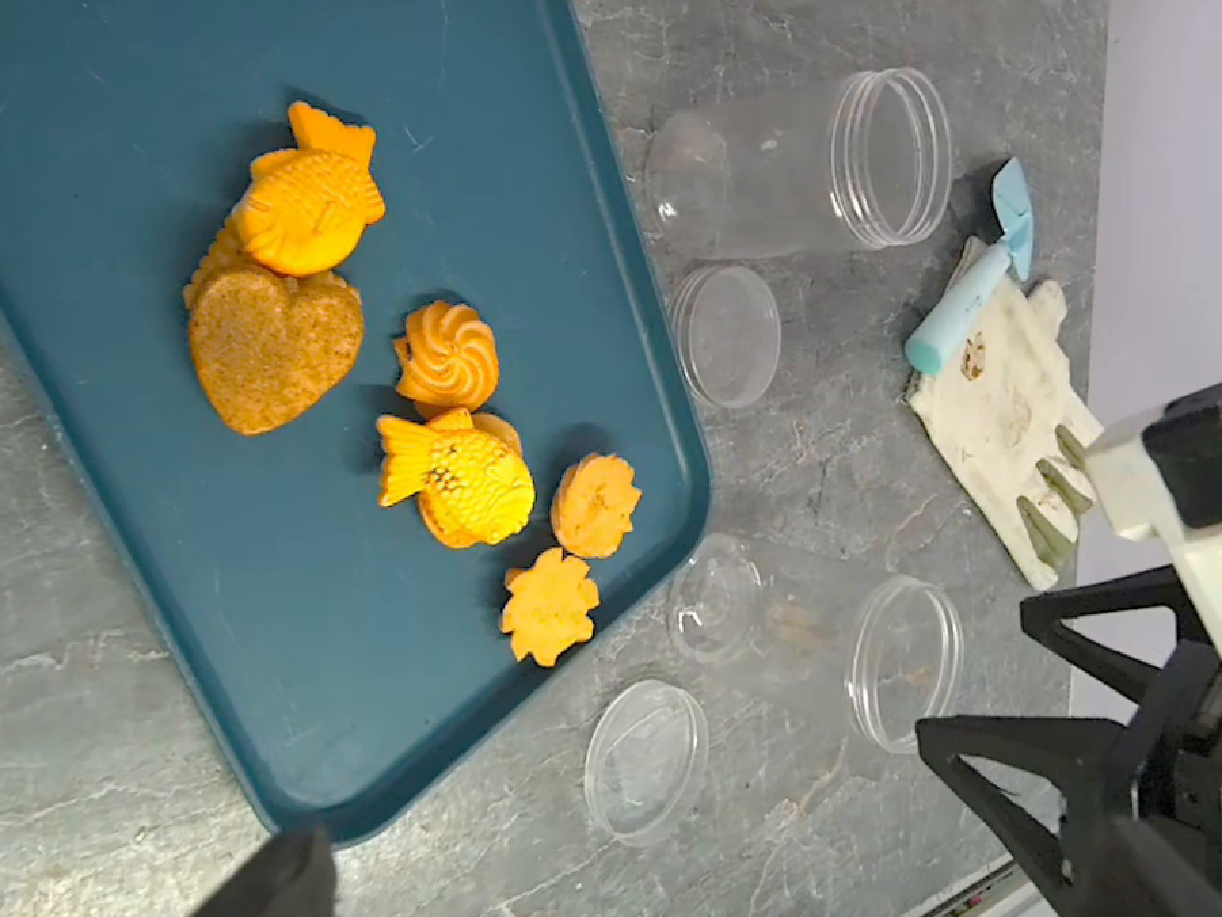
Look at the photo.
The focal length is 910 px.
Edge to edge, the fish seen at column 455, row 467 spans 5 cm.
